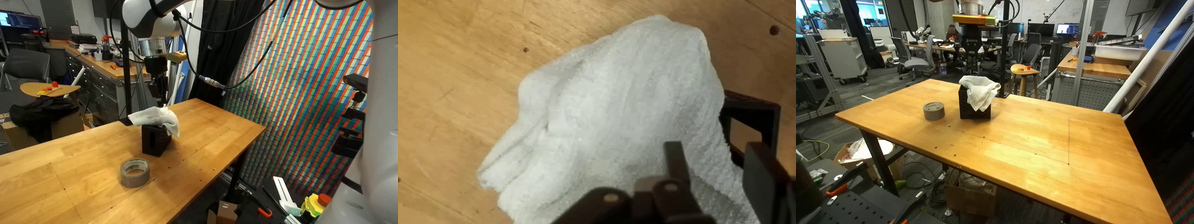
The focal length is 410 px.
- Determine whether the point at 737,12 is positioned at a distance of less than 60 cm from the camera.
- Yep.
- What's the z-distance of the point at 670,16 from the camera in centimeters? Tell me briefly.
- 36.2 cm from the camera.
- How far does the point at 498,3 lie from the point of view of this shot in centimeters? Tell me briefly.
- About 37.3 cm.
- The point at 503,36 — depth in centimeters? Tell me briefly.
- About 37.7 cm from the camera.
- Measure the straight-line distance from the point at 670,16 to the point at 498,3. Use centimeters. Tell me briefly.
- 15.2 cm or so.
